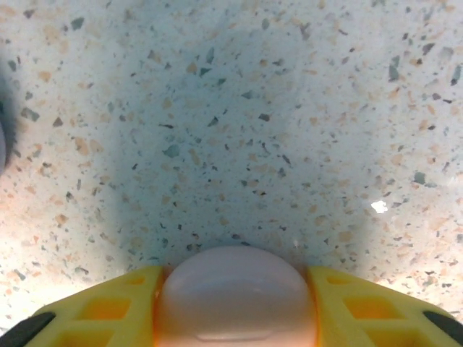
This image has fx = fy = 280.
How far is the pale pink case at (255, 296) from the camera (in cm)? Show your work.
Real size ~ 4.1 cm
Edge pixels: (160, 296), (309, 296)
Size in the image = 309 - 160 = 149 px
Distance from the camera = focal length * real size / size in the image = 280 * 4.1 / 149 = 7.7 cm
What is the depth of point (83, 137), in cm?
7.9
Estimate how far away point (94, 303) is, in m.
0.071
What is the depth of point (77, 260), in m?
0.093
